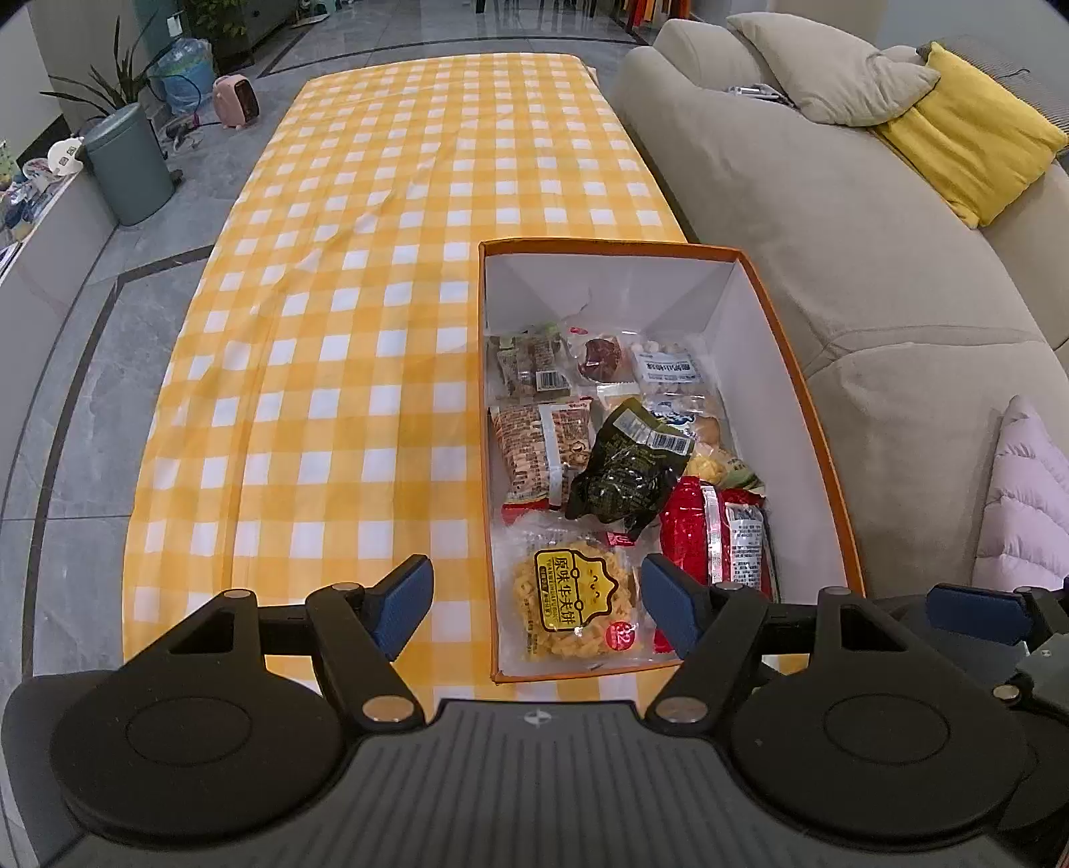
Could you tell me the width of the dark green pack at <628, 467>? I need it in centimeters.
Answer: About 6.0 cm
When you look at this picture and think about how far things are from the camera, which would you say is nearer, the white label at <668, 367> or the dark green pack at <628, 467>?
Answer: The dark green pack
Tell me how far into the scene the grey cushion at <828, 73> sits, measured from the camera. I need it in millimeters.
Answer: About 706 mm
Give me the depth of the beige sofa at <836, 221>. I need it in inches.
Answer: About 23.2 in
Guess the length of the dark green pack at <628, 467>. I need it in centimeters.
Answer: About 8.6 cm
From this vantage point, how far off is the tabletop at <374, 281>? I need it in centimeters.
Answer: About 46.9 cm
